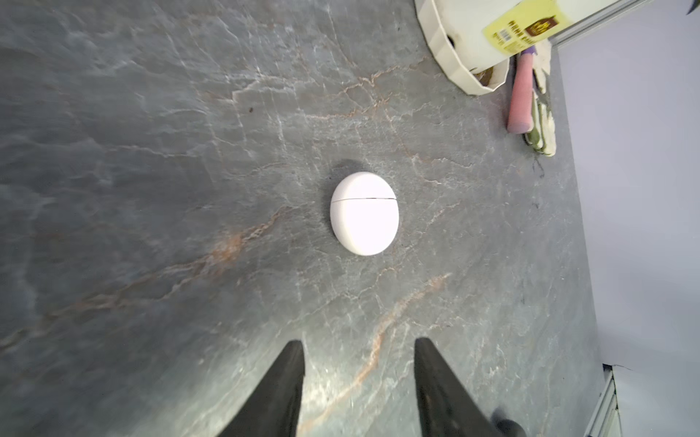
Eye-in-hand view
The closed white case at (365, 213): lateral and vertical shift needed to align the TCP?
Right: 0.008 meters, up: 0.022 meters
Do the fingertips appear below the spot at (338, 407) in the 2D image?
No
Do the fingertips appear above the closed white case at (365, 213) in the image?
No
